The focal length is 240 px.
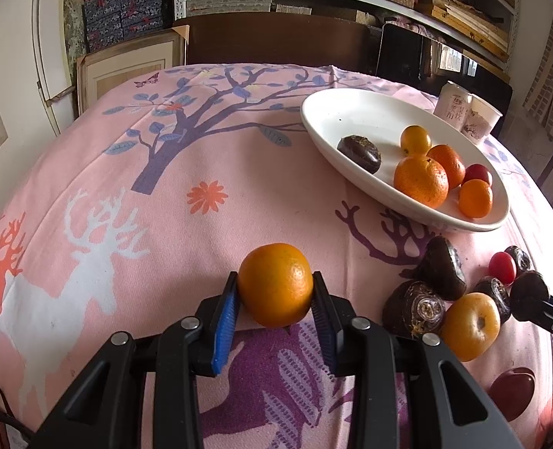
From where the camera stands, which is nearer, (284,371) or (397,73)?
(284,371)

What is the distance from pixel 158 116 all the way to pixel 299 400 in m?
0.331

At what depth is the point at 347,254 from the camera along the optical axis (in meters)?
0.150

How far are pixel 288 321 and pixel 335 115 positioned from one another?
25.2 cm

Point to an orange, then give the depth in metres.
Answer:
[275, 284], 0.097 metres

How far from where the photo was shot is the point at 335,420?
3.41 inches

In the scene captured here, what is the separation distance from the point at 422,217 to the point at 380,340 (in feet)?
0.344

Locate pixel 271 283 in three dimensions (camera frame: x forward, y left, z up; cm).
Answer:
(9.8, 0.2, -2.5)

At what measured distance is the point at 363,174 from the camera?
0.148 meters

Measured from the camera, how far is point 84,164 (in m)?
0.189

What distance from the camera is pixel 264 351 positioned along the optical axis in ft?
0.362

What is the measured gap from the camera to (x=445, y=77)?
154.9 cm

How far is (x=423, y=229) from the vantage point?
0.170 metres

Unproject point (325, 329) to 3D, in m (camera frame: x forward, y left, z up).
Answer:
(0.085, -0.019, -0.041)

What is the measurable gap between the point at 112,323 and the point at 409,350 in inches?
5.93

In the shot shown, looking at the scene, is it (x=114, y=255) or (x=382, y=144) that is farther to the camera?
(x=382, y=144)

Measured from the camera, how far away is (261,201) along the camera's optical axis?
0.574 feet

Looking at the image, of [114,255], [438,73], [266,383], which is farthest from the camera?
[438,73]
